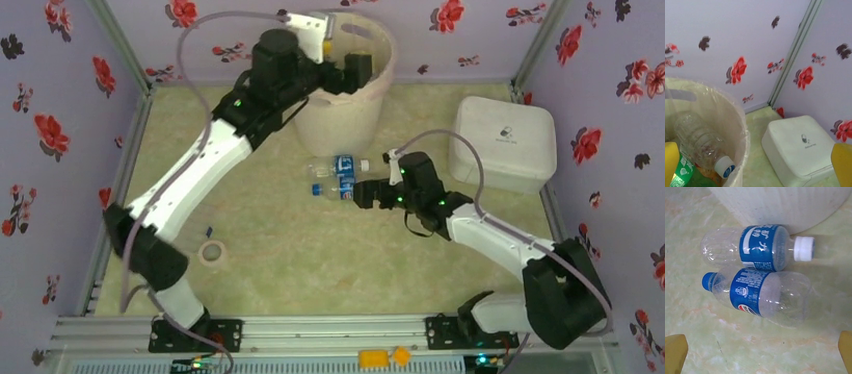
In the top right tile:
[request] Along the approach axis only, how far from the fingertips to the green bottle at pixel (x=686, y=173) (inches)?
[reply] That'd be 2.5 in.
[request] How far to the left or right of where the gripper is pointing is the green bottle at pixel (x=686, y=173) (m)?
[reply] Roughly 0.098 m left for the green bottle at pixel (x=686, y=173).
